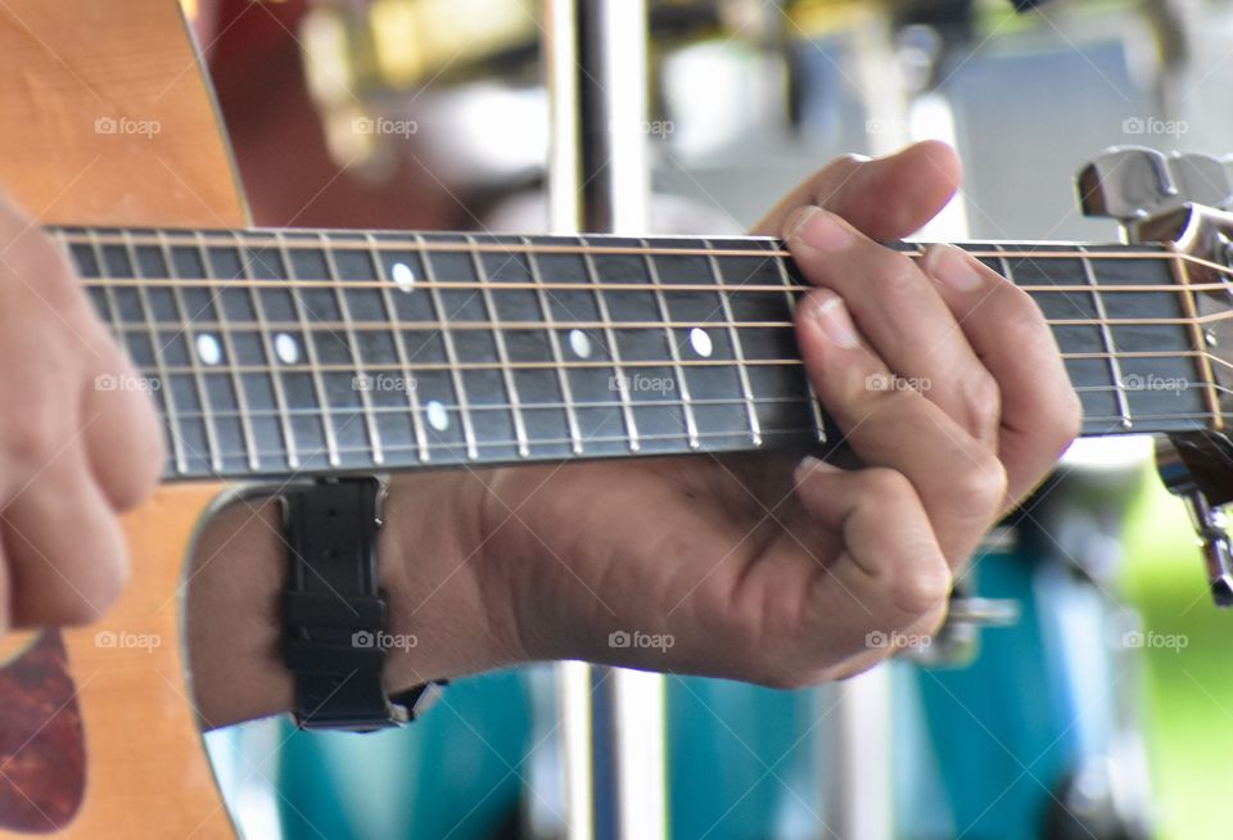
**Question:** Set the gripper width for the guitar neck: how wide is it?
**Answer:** 0.049 m

